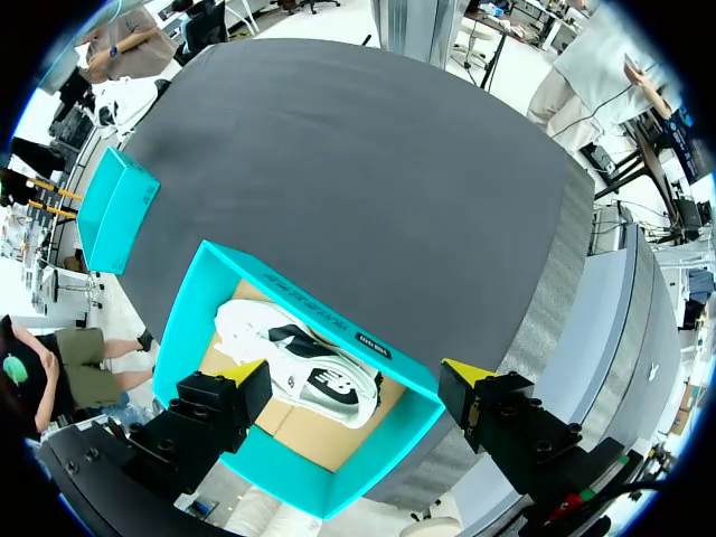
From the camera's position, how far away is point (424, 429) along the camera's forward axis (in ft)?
0.744

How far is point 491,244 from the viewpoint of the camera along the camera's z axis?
1.237ft

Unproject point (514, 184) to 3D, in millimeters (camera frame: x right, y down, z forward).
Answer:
(326, -186, 383)

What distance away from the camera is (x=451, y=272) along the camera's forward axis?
14.90 inches

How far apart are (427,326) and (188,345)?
0.422 meters

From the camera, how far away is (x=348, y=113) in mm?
424

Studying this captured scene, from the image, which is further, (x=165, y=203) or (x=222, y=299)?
(x=165, y=203)

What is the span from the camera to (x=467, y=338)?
1.199ft

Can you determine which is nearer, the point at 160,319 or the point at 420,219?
the point at 420,219

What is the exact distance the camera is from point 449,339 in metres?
0.368

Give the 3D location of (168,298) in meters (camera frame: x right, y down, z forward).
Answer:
(-0.438, 0.056, 0.421)

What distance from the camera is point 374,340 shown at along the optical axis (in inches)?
13.38

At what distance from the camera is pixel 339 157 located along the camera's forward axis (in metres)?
0.414

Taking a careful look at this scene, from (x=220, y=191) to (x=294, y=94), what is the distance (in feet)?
0.981

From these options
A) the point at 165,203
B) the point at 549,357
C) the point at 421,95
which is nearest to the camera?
the point at 549,357

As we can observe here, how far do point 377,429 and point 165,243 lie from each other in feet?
2.030

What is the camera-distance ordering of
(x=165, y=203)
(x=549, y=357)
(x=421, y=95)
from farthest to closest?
1. (x=165, y=203)
2. (x=421, y=95)
3. (x=549, y=357)

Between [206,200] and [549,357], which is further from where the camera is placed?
[206,200]

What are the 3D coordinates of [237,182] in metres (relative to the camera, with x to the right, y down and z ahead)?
(-0.250, -0.192, 0.428)

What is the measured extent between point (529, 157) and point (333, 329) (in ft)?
1.816

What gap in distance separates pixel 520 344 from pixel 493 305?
0.337 ft

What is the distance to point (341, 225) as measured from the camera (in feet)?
1.313

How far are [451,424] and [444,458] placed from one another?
0.091 meters
